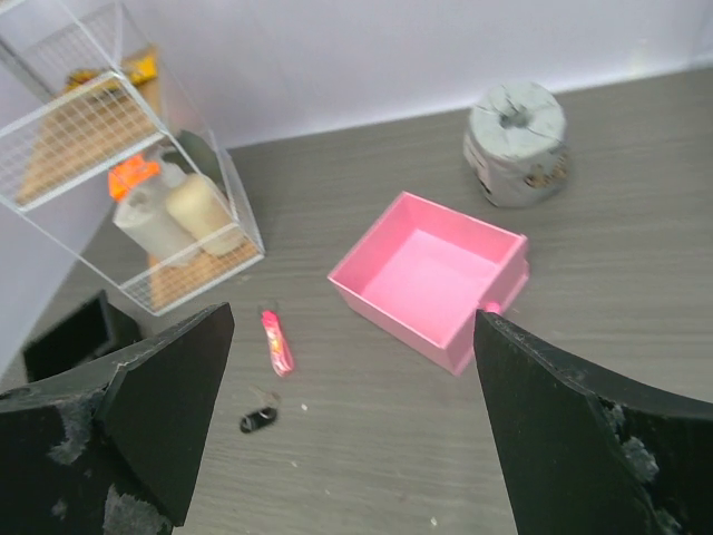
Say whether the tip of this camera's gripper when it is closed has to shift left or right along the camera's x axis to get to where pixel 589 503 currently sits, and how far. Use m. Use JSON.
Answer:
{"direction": "right", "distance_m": 0.044}

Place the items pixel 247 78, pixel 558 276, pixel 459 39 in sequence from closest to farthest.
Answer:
pixel 558 276, pixel 459 39, pixel 247 78

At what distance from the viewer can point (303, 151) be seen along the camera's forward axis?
79.8cm

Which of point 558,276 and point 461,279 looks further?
point 461,279

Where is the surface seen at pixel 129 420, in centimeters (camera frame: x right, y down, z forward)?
(-4.5, 3.0, 8.5)

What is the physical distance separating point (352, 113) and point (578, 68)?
370 mm

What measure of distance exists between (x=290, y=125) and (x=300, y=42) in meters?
0.171

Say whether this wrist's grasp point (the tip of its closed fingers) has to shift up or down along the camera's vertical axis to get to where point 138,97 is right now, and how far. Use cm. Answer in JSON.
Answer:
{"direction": "up", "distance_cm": 19.6}

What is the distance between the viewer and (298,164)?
2.561ft

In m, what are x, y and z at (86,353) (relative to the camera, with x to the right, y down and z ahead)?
(-0.423, 0.135, 0.672)

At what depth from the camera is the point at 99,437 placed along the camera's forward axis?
0.075 meters

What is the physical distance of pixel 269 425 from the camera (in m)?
0.505

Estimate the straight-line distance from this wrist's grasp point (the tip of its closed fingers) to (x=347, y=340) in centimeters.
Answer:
39.3

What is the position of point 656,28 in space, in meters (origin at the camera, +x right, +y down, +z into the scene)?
(0.407, -0.325, 0.588)

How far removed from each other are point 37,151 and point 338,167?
0.417 meters

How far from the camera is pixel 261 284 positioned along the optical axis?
63.9 cm

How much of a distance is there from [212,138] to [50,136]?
11.38 inches

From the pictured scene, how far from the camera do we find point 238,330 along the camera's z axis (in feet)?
1.976

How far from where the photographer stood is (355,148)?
2.458 ft

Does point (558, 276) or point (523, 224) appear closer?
point (558, 276)

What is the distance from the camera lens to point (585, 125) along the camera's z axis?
1.986ft

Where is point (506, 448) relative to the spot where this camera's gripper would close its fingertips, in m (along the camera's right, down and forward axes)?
(0.043, 0.031, -0.033)

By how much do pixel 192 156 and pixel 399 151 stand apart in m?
0.319

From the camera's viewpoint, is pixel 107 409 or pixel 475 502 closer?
pixel 107 409

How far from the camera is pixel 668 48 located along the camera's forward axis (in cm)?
60.6

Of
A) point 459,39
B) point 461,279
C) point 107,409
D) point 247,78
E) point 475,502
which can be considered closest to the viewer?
point 107,409

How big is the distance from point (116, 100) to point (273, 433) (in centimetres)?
44.2
